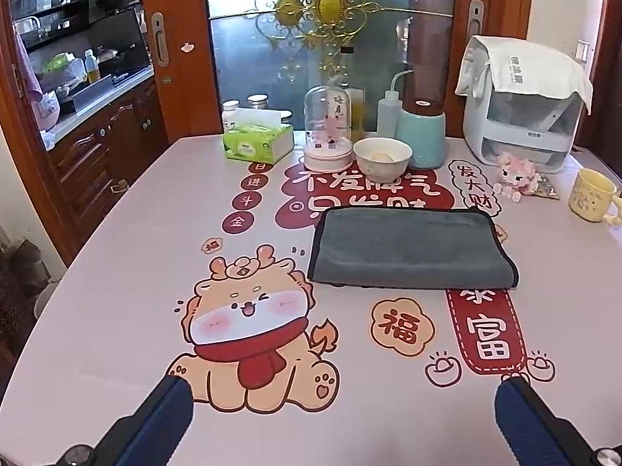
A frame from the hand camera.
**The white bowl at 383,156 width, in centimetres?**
9.8

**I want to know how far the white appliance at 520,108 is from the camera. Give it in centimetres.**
65.3

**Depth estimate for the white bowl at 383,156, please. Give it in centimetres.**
68.3

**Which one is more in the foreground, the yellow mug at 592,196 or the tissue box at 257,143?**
yellow mug

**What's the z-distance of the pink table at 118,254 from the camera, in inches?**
21.5

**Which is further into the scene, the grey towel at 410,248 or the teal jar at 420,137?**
teal jar

